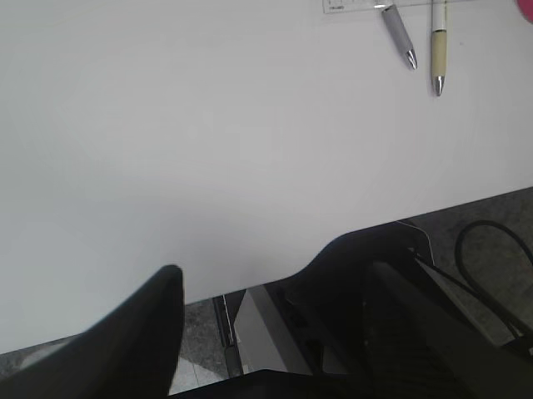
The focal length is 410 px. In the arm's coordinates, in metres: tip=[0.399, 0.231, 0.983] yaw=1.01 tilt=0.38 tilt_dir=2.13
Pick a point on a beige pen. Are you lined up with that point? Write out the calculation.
Beige pen: at (439, 45)
Where the gripper would land: (226, 216)
Error right in the image ≈ 0.180 m
Error up in the image ≈ 0.146 m
Image right, in the arm's axes = (cos(yaw), sin(yaw)) = (cos(1.01), sin(1.01)) = (0.532, 0.847)
Image up, in the arm's axes = (-sin(yaw), cos(yaw)) = (-0.847, 0.532)
Move = error right * image right + error up * image up = 0.180 * (0.532, 0.847) + 0.146 * (-0.847, 0.532) = (-0.028, 0.230) m
Target = tip + move = (0.399, 0.231) + (-0.028, 0.230) = (0.371, 0.461) m
Length of the move = sqrt((-0.028)^2 + 0.230^2) = 0.232 m
Lined up (within 0.02 m)? 0.232 >= 0.02, so no
